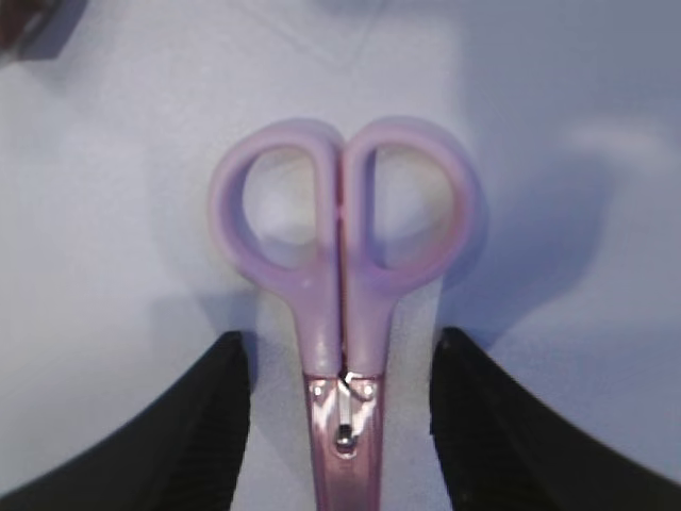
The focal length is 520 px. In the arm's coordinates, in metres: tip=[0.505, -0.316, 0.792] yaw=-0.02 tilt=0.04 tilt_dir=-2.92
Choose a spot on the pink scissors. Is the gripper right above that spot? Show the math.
Pink scissors: pixel (343, 309)
Where the gripper would land: (338, 345)
Gap right in the picture ≈ 0.002 m
Gap up in the picture ≈ 0.012 m
Picture right, in the arm's axes = (cos(yaw), sin(yaw)) = (cos(-0.02), sin(-0.02)) = (1.000, -0.020)
Picture up, in the arm's axes = (-sin(yaw), cos(yaw)) = (0.020, 1.000)
Move = gap right · picture right + gap up · picture up = 0.002 · (1.000, -0.020) + 0.012 · (0.020, 1.000) = (0.002, 0.012) m
New position = tip + move = (0.505, -0.316) + (0.002, 0.012) = (0.507, -0.304) m
Distance to move = √(0.002² + 0.012²) = 0.012 m
Lined up (within 0.02 m)? 0.012 < 0.02, so yes
